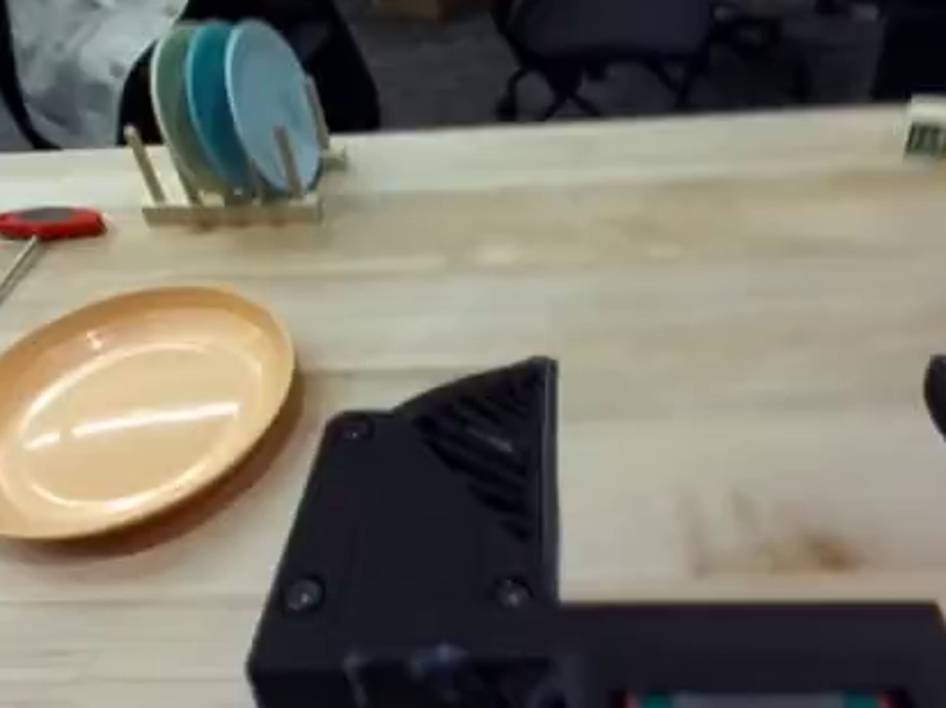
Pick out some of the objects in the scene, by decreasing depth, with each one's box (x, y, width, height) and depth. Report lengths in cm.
- wooden dish rack: [124, 80, 224, 147]; 59.2 cm
- blue plate: [224, 21, 97, 171]; 57.8 cm
- blue plate: [186, 23, 64, 169]; 55.2 cm
- green plate: [149, 23, 78, 169]; 54.9 cm

